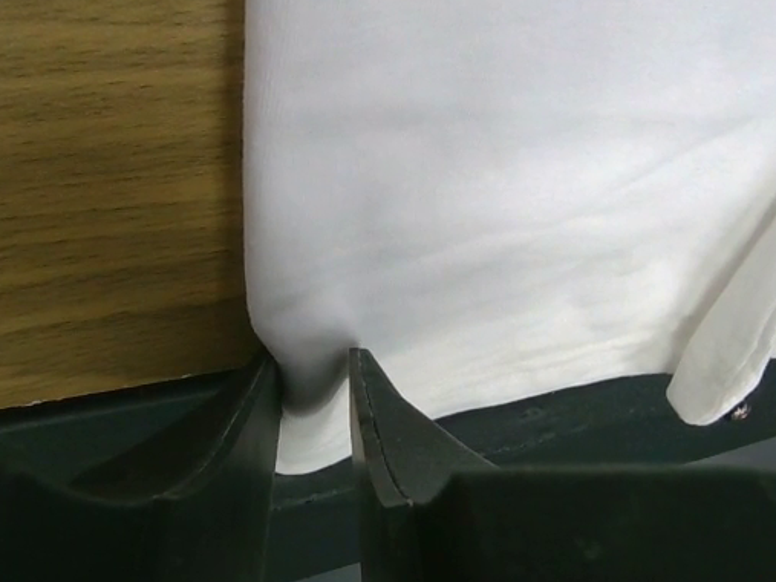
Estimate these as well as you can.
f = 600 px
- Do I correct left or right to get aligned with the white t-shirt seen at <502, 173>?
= right
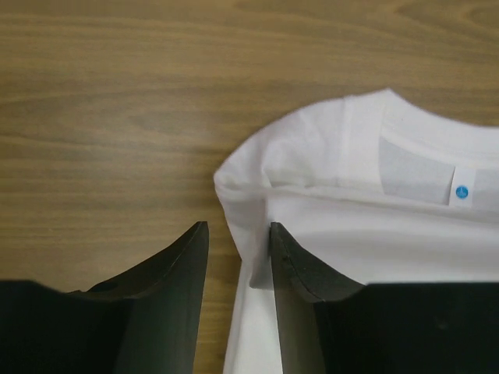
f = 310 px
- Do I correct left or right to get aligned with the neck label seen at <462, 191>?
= right
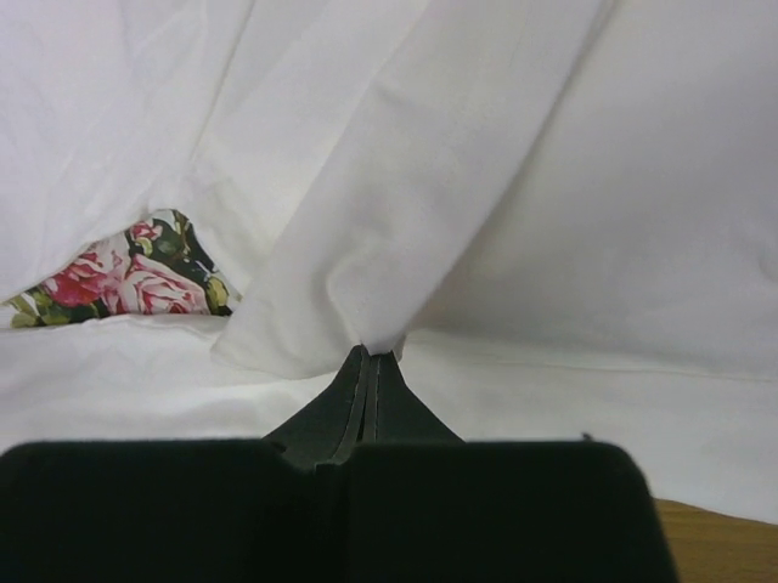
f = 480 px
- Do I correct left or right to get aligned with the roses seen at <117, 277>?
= left
